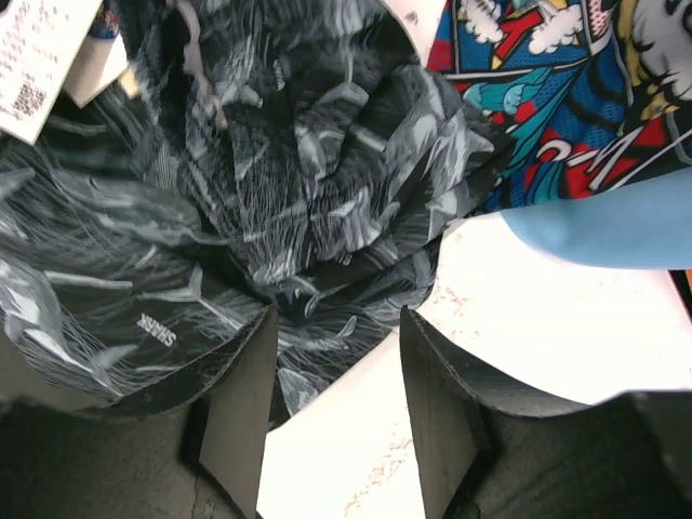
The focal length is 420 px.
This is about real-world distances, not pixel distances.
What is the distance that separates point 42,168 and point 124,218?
0.158 ft

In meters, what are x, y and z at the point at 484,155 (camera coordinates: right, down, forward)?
(0.085, -0.064, 0.255)

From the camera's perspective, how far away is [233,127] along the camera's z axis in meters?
0.254

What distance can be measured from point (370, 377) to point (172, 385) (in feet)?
0.816

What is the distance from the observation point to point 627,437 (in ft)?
0.120

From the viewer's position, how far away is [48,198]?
22.1cm

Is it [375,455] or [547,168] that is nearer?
[547,168]

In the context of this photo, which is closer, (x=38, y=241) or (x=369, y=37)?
(x=38, y=241)

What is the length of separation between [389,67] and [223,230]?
0.148 m

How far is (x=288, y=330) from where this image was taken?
0.857 ft

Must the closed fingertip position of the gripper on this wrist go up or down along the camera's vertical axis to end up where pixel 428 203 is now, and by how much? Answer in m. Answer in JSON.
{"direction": "up", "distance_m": 0.054}

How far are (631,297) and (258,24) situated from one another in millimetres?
360

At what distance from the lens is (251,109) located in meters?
0.258

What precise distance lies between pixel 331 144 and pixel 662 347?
341 mm

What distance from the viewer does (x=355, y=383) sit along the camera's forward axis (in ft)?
1.034

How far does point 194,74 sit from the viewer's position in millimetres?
237

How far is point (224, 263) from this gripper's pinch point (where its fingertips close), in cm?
13.3

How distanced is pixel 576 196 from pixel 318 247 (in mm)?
147

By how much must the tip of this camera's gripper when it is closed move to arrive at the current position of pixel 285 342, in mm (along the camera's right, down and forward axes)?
(-34, 29, 111)

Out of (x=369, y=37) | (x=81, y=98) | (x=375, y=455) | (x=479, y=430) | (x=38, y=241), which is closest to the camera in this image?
(x=479, y=430)

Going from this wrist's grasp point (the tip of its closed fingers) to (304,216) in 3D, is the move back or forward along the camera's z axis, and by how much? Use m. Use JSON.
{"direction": "forward", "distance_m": 0.109}

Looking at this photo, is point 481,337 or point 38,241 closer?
point 38,241

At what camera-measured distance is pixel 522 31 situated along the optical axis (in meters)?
0.309

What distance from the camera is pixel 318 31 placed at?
0.848 feet

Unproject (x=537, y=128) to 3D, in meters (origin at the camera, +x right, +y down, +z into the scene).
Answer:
(0.141, -0.096, 0.306)

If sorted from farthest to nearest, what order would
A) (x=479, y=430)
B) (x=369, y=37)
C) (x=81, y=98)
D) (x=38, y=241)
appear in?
(x=369, y=37) → (x=81, y=98) → (x=38, y=241) → (x=479, y=430)

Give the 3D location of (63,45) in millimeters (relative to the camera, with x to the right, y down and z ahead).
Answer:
(-149, -114, 222)
